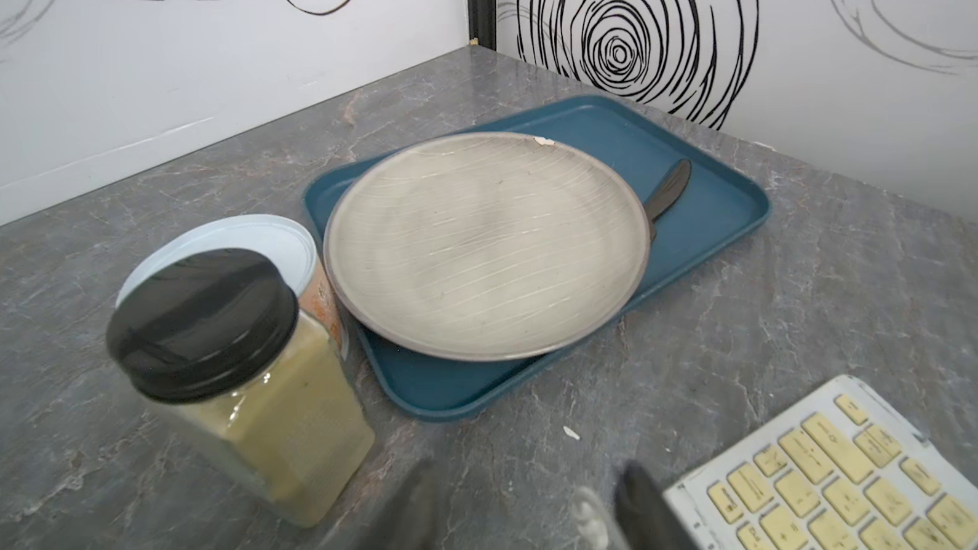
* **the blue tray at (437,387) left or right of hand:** Left
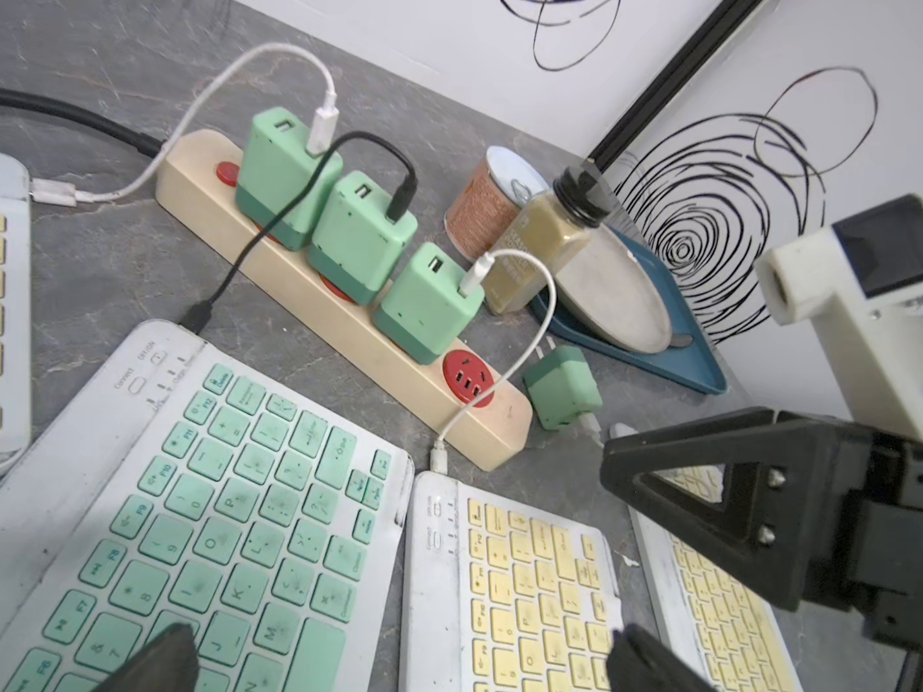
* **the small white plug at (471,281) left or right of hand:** Right
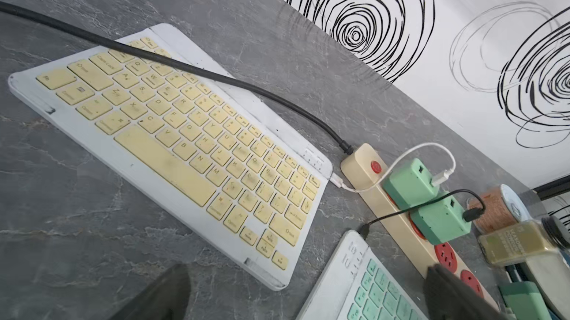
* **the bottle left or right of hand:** Right
